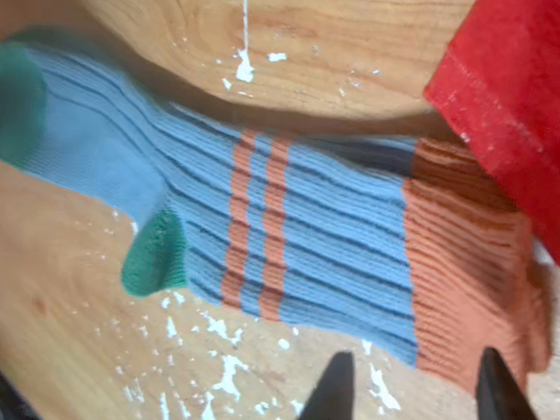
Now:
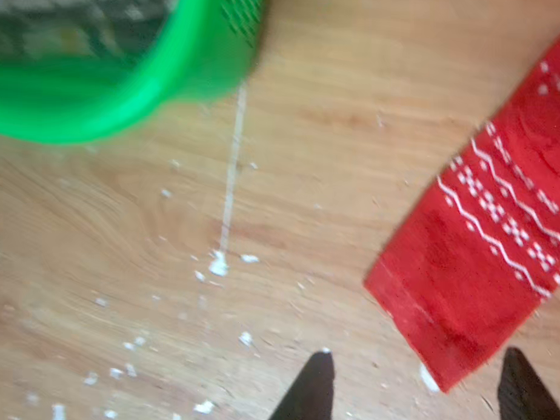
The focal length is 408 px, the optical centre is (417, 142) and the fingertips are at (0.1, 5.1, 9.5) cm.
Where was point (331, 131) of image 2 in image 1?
out of view
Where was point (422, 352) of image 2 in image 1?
[524, 201]
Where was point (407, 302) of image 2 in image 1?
[495, 116]
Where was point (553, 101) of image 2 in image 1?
out of view
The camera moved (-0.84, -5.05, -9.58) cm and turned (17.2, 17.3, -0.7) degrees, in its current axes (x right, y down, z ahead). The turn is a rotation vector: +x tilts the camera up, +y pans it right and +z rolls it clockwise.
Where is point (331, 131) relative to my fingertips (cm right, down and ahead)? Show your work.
In image 1: out of view, so can't triangulate
Depth ≈ 24.7 cm
Right of the camera = (x - centre x) · depth / focal length = (331 - 417) · 24.7 / 408 = -5.2 cm
Down from the camera = (y - centre y) · depth / focal length = (131 - 142) · 24.7 / 408 = -0.7 cm
From the fingertips = (right, down, depth) - fingertips = (-5.2, -0.7, 24.7) - (0.1, 5.1, 9.5) = (-5.3, -5.8, 15.2) cm
Between the fingers? no
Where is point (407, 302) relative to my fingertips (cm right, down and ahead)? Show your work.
In image 1: (495, 116)
Lens distortion: small, but non-square pixels can throw off triangulation
Depth ≈ 21.7 cm
Right of the camera ≈ -0.6 cm
Down from the camera ≈ 8.0 cm
From the fingertips = (right, down, depth) - fingertips = (-0.6, 8.0, 21.7) - (0.1, 5.1, 9.5) = (-0.7, 2.9, 12.2) cm
Between the fingers? no
